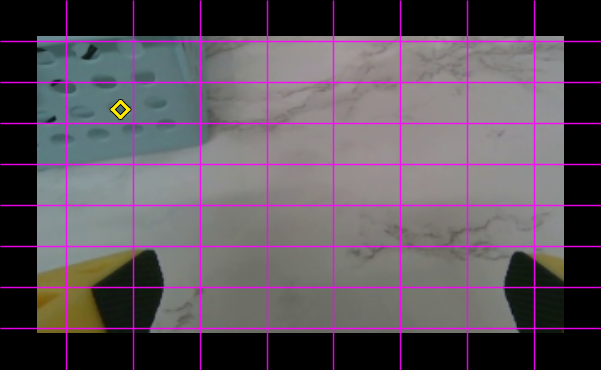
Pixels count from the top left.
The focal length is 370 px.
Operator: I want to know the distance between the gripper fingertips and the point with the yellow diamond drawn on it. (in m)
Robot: 0.118
